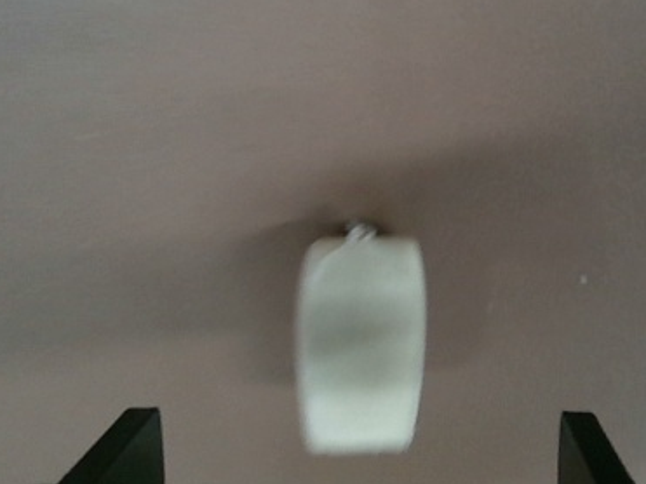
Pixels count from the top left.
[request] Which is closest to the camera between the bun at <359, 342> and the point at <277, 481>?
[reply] The bun at <359, 342>
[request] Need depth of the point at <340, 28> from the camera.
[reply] 7.6 inches
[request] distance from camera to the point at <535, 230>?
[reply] 8.7 inches
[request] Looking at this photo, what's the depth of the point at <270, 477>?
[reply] 10.9 inches
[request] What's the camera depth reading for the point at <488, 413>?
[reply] 10.1 inches
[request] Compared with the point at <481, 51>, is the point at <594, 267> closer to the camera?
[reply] No
